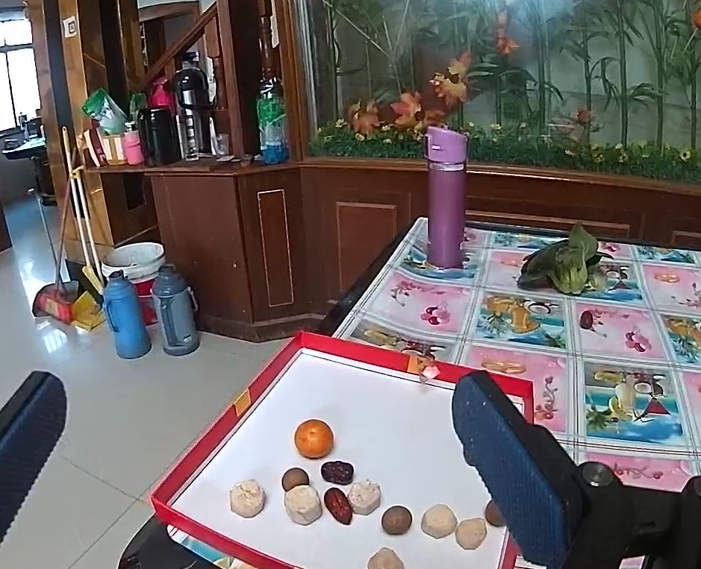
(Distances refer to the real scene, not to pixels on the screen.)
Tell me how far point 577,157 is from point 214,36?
150.0cm

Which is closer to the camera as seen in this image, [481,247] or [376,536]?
[376,536]

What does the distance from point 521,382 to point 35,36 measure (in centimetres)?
247.5

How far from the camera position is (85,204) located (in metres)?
1.890

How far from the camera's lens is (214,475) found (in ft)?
1.148

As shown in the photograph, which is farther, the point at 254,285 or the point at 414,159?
the point at 254,285

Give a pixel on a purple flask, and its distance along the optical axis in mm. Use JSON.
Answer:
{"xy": [446, 202], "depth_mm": 708}

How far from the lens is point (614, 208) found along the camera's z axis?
135.5 centimetres

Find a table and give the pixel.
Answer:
(658, 344)

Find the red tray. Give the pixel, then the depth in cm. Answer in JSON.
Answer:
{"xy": [341, 344], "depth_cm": 49.7}

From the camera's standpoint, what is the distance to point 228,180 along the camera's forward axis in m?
1.566

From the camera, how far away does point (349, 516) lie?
316 mm

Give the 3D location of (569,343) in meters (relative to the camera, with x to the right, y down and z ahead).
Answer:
(0.284, 0.078, 0.538)

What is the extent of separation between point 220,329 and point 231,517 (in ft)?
5.420

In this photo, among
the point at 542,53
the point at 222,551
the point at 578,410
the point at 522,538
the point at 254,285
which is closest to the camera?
the point at 522,538

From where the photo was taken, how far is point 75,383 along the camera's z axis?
1.564 meters

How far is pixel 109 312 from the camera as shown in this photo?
1629 mm

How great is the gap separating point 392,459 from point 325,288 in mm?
1489

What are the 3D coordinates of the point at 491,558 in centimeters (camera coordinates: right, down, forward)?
(11.4, 20.2, 28.7)

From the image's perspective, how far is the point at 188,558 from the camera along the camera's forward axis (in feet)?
0.916

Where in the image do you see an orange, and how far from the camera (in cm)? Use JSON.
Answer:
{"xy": [313, 438], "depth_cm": 36.8}
